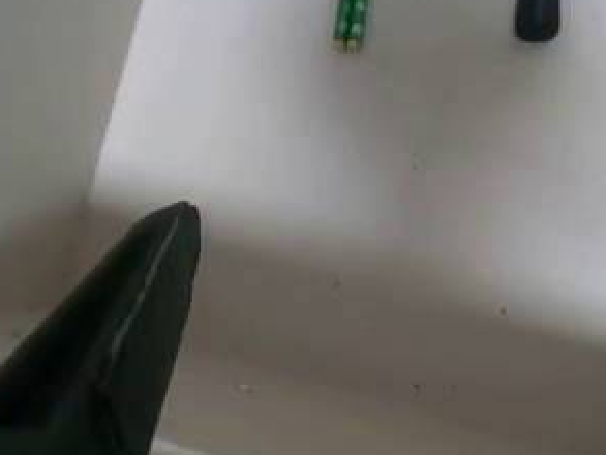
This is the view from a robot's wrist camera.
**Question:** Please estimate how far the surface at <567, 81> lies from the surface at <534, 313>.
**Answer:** about 12.2 cm

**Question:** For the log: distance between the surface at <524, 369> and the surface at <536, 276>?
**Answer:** about 5.0 cm

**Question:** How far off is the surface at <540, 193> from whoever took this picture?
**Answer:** about 33.4 cm

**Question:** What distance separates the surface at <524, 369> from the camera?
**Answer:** about 33.9 cm

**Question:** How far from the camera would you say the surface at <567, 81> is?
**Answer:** about 33.4 cm

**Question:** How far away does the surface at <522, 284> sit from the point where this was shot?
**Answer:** about 33.7 cm

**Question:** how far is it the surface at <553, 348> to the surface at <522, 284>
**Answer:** about 3.8 cm

